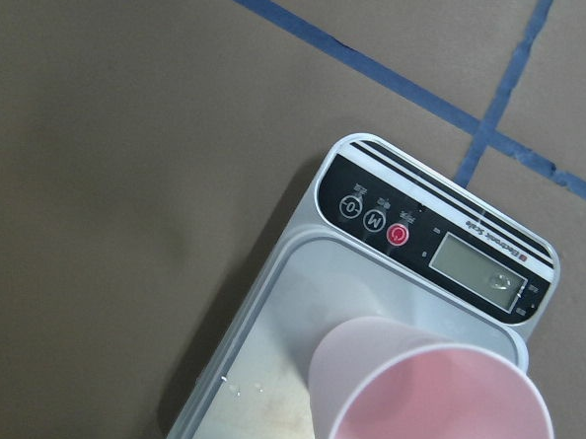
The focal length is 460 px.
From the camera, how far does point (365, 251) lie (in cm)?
22.2

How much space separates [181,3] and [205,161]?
0.083m

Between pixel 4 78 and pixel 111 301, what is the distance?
12.5 centimetres

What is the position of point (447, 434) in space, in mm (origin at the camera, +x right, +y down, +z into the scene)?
(71, 100, 211)

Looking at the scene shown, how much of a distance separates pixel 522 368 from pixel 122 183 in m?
0.230

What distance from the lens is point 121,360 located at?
243mm

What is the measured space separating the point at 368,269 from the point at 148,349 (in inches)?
4.89

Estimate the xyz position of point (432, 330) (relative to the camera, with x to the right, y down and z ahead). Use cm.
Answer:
(7.1, 5.7, 23.2)

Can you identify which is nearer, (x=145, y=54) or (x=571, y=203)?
(x=145, y=54)

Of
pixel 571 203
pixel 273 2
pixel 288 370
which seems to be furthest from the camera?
pixel 571 203

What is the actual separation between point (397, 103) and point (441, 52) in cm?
3.8

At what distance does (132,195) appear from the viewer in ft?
0.791

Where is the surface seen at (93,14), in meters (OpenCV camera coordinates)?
(-0.102, -0.105, 0.235)

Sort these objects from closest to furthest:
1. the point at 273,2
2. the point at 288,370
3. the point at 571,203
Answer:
the point at 288,370, the point at 273,2, the point at 571,203

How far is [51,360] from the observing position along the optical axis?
239 mm

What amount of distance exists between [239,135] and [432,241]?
0.386 feet

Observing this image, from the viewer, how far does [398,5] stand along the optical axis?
254 millimetres

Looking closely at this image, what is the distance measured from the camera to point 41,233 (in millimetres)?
236

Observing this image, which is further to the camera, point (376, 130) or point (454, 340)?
point (376, 130)

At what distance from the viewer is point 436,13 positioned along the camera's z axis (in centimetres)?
25.7

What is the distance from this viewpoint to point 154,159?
0.242m

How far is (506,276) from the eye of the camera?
9.84 inches
